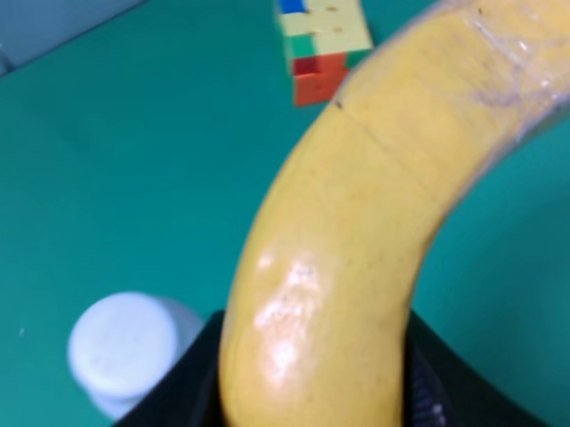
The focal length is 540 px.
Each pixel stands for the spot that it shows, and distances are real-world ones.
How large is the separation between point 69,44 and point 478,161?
405 millimetres

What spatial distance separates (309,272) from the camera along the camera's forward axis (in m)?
0.080

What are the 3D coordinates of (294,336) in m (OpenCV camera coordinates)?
(0.001, 0.018, 0.079)

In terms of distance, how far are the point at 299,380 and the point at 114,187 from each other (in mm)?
325

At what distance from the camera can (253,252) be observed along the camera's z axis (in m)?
0.086

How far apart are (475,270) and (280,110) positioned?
18.0 centimetres

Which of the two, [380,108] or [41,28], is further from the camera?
[41,28]

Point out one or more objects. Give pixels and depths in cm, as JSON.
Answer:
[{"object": "banana", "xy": [356, 223], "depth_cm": 8.1}]

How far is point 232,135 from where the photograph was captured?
1.301 feet

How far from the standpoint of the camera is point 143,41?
16.65 inches

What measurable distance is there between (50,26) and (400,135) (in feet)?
1.290

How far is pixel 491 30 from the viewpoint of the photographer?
0.087 meters

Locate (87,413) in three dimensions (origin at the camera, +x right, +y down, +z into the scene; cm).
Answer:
(-11.9, 11.6, 32.0)

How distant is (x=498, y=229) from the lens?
0.378 metres

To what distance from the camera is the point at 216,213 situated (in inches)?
14.69

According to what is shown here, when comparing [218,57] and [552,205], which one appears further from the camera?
[218,57]

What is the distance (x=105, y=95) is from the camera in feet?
1.323

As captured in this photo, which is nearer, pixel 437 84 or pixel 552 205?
pixel 437 84
